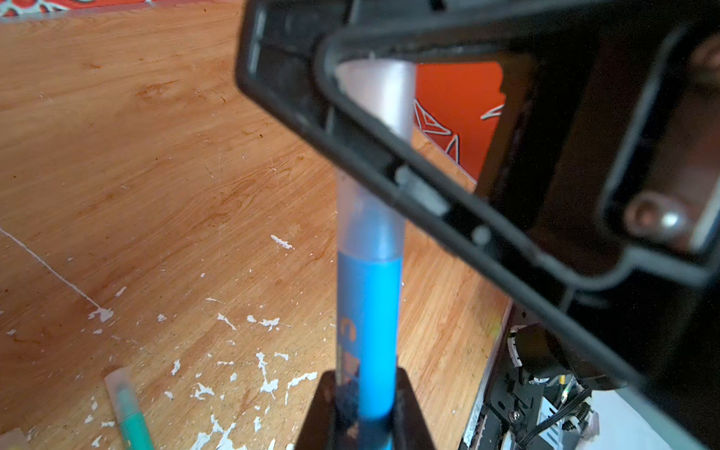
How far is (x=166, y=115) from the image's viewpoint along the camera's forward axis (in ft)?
1.28

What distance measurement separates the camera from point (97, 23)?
412 mm

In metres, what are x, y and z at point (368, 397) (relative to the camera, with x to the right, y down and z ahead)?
(0.002, 0.034, 0.066)

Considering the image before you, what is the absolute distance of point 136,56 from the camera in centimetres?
41.3

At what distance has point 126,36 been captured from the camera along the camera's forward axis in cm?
42.4

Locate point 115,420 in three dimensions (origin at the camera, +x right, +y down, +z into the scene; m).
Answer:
(-0.192, 0.143, 0.243)

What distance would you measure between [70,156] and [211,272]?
189 mm

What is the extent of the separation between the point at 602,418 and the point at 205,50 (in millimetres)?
785

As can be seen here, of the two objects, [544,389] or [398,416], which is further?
[544,389]

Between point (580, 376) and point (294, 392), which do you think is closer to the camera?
point (294, 392)

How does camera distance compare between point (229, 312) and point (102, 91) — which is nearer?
point (229, 312)

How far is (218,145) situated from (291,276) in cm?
19.4

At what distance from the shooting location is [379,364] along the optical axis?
2.55 inches

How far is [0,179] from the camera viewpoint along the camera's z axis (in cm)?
28.1

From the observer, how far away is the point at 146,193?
333mm

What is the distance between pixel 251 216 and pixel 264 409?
0.19 metres

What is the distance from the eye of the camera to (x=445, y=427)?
35.1 cm

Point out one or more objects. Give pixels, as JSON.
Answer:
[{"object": "translucent pen cap", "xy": [374, 222]}, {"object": "blue pen", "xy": [369, 326]}]
